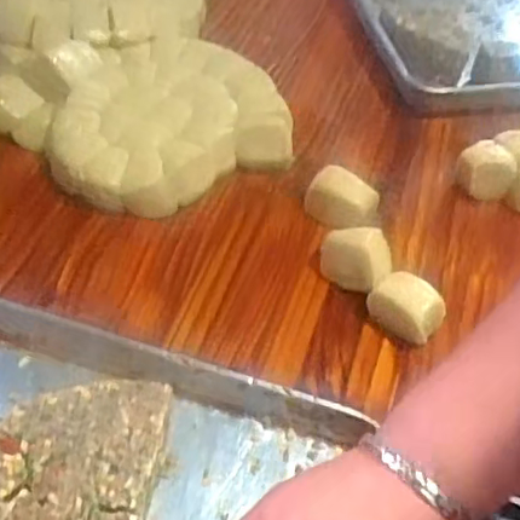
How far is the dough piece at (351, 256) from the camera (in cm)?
67.5
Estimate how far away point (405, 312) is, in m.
0.63
